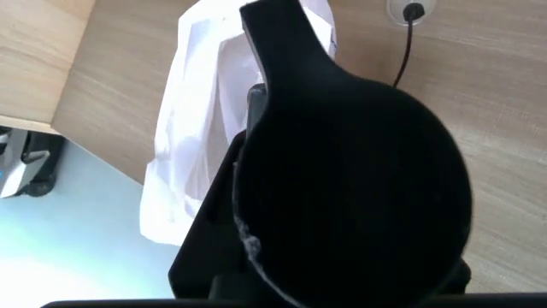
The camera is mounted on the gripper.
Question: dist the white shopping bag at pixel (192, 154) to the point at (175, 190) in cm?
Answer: 5.8 centimeters

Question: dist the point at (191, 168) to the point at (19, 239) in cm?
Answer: 197.6 centimeters

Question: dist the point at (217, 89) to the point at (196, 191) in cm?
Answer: 15.9 centimeters

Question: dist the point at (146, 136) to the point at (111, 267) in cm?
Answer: 128.3 centimeters

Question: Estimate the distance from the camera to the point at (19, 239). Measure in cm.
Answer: 168.5 centimeters

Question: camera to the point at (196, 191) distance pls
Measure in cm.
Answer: 42.3 centimeters

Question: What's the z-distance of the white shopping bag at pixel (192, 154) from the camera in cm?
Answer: 41.9 centimeters

